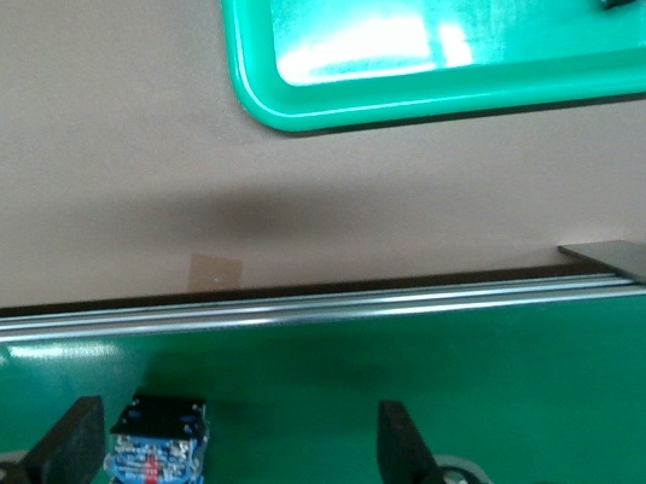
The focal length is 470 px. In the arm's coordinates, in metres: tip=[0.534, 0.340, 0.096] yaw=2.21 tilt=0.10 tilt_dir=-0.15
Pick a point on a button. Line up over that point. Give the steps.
Button: pixel (158, 458)
Where the gripper would land: (255, 368)
Gap right in the image ≈ -0.033 m
Gap up in the image ≈ -0.021 m
Image right, in the arm's axes = (cos(yaw), sin(yaw)) = (cos(2.21), sin(2.21)) = (-0.597, 0.803)
Image up, in the arm's axes = (-sin(yaw), cos(yaw)) = (-0.803, -0.597)
Move = gap right × image right + gap up × image up = -0.033 × (-0.597, 0.803) + (-0.021) × (-0.803, -0.597) = (0.037, -0.014) m
New position = tip + move = (0.534, 0.340) + (0.037, -0.014) = (0.571, 0.326) m
Length of the move = √(0.037² + (-0.014)²) = 0.040 m
Lined up before moving (within 0.02 m)? 0.040 ≥ 0.02, so no
